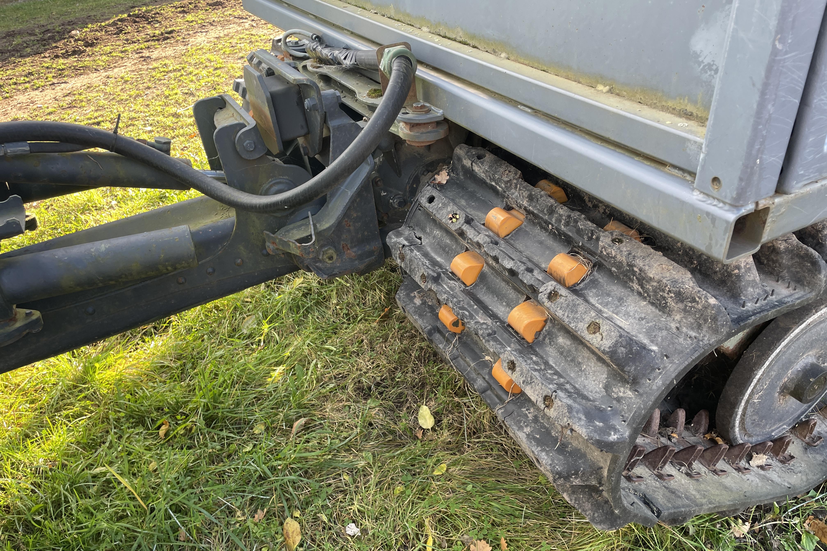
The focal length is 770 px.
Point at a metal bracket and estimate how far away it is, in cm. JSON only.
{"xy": [306, 92], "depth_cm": 163.6}
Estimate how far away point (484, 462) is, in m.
1.806
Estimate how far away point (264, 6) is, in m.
2.536
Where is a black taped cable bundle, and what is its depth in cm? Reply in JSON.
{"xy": [342, 56], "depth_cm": 184.8}
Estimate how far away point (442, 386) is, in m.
2.008
